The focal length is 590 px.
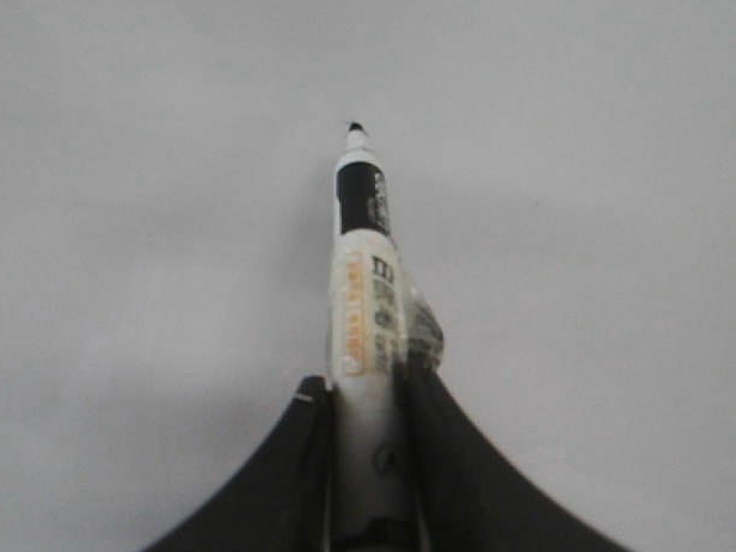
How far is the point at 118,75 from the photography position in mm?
208

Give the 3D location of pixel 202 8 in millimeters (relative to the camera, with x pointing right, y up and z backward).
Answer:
(-57, 91, -199)

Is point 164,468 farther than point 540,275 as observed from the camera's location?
Yes

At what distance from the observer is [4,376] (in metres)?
0.262

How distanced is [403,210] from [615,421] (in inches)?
5.39

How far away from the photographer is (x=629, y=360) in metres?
0.252

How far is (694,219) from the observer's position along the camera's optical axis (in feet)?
0.737

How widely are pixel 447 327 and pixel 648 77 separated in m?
0.119

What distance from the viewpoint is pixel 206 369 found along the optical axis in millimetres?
259

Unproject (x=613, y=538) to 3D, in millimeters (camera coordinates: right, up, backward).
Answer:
(121, -129, -297)

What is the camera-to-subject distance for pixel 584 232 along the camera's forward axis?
0.228 m

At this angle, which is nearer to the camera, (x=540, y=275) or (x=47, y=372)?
(x=540, y=275)

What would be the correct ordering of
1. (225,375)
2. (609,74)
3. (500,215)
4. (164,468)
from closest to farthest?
(609,74)
(500,215)
(225,375)
(164,468)

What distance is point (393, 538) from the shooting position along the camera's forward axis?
0.099 m

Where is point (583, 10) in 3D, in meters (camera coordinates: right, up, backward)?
(0.072, 0.089, -0.197)

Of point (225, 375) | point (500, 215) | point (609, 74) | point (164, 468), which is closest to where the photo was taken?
point (609, 74)

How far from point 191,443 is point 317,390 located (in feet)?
0.636

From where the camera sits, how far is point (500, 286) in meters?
0.239

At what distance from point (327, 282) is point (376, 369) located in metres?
0.127

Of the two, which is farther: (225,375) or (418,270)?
(225,375)

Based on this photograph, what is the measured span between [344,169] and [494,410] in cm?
15.7

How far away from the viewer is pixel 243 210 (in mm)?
227

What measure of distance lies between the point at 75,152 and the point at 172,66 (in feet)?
0.166
